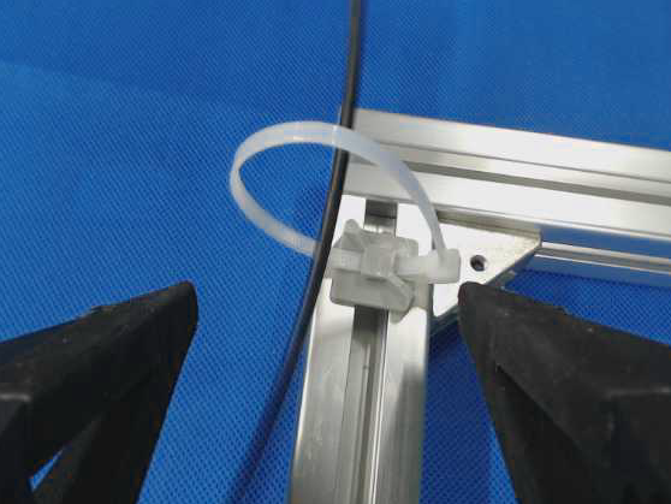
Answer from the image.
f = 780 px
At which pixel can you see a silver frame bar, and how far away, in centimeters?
column 366, row 416, 17.8 cm

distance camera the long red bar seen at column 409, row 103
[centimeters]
no long red bar in view

